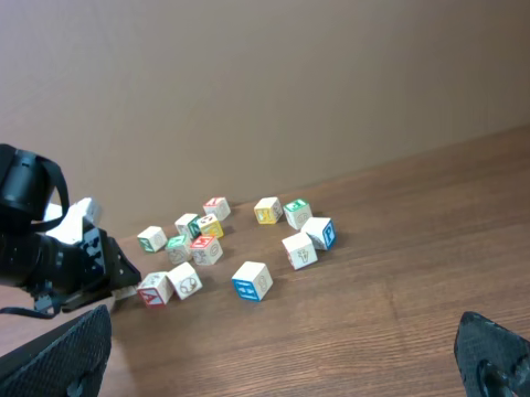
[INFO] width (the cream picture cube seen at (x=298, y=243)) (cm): 3.1
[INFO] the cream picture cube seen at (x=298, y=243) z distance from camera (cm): 42.3
